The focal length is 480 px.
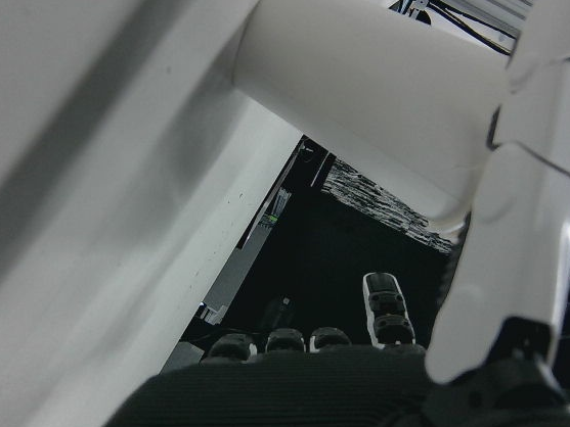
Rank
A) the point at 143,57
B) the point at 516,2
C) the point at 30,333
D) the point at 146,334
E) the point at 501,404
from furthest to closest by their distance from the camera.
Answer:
the point at 516,2 → the point at 146,334 → the point at 30,333 → the point at 143,57 → the point at 501,404

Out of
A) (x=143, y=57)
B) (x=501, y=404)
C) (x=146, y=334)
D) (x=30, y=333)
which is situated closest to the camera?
(x=501, y=404)

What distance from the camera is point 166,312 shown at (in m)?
0.33

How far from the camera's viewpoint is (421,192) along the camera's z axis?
6.72 inches

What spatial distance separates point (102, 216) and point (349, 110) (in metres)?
0.09

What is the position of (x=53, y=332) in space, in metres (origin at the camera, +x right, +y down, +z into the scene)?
(-0.077, 0.040, 0.158)

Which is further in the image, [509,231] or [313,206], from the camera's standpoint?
[313,206]

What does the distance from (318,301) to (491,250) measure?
62.9 centimetres

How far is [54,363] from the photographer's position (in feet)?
0.57

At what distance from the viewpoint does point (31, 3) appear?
7.6cm

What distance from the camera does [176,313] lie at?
38.0cm

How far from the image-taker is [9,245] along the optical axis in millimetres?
107

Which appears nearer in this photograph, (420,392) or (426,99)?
(420,392)

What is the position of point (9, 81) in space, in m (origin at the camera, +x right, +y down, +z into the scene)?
(-0.047, -0.022, 0.080)

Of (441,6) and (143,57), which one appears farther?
(441,6)

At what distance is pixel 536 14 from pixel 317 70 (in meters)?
0.09

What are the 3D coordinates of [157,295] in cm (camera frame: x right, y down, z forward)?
(-7.5, 4.9, 28.1)

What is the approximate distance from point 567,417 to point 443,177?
0.10 meters

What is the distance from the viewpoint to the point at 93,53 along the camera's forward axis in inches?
3.88

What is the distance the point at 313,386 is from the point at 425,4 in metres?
0.74

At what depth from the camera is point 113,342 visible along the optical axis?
239 millimetres

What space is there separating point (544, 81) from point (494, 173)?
1.8 centimetres

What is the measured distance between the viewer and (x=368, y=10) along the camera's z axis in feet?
0.57
